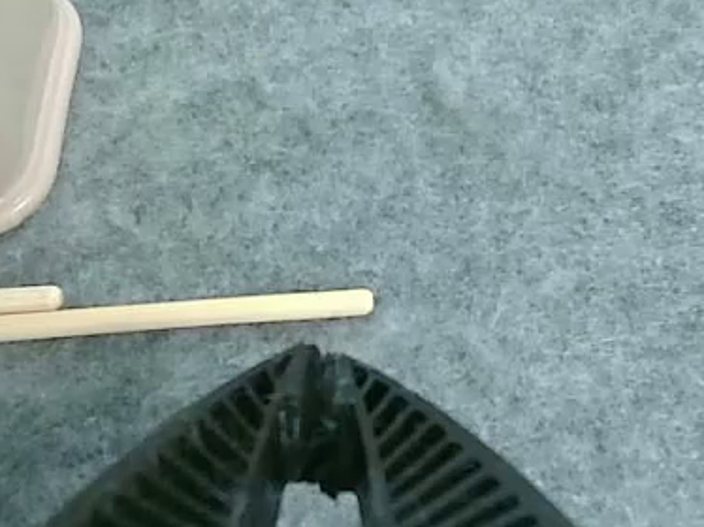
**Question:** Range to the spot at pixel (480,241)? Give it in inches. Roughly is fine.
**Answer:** 8

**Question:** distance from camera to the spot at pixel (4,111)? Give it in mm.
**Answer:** 174

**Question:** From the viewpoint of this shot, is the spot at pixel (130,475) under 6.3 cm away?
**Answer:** no

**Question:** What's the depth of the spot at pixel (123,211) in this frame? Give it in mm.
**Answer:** 192

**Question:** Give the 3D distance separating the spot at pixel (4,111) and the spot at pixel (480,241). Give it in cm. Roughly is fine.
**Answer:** 10

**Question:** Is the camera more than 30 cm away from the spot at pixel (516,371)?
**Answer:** no

